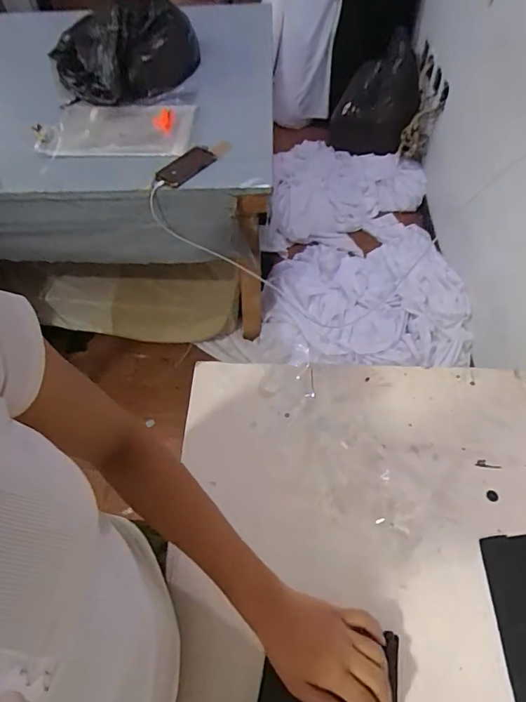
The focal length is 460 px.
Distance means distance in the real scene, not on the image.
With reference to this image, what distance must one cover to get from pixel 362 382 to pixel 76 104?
129.4 centimetres

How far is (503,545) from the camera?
0.524 meters

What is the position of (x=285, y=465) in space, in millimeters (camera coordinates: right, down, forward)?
(29, 145, 582)

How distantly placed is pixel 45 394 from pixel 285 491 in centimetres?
30.5

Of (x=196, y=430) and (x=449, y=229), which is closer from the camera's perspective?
(x=196, y=430)

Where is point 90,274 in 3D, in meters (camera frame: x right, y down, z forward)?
(-0.644, -0.287, 1.707)

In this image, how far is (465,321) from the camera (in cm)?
162.5

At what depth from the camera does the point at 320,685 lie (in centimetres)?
40.1

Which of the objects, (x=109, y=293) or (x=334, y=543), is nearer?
(x=334, y=543)

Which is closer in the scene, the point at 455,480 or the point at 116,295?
the point at 455,480

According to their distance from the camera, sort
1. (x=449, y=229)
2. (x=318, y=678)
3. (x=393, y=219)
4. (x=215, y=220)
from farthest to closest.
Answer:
(x=393, y=219) > (x=449, y=229) > (x=215, y=220) > (x=318, y=678)

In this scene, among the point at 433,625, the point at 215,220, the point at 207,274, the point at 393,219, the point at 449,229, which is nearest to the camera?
the point at 433,625

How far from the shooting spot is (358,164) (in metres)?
2.406

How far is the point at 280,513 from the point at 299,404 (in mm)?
154

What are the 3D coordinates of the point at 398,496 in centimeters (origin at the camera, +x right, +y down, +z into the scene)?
(16.5, 17.7, 55.3)

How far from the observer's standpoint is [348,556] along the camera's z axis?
0.515 meters

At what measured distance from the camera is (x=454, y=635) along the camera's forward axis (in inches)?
18.74

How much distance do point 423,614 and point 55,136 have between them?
1367mm

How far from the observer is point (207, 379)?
0.652 m

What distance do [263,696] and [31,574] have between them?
290 mm

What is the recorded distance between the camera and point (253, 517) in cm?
53.9

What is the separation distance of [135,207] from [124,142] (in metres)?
0.230

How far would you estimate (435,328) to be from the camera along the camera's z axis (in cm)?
164.2
